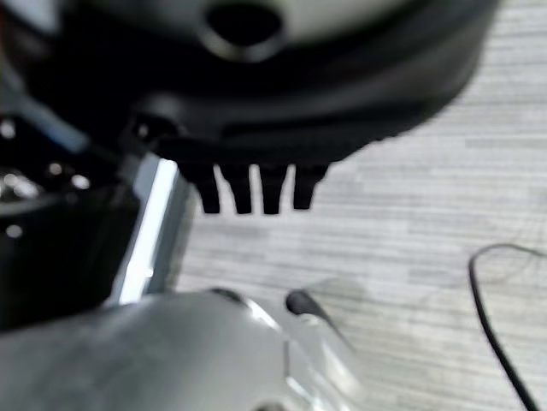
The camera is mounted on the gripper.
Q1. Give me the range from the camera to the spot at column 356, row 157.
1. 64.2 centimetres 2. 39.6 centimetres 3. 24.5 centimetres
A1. 1

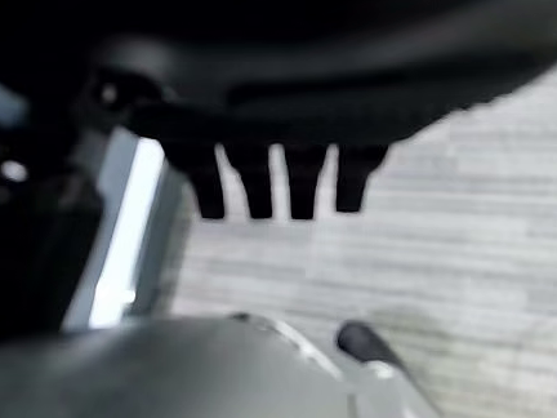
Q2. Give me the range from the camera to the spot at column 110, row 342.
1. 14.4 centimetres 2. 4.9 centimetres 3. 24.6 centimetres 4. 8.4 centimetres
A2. 4

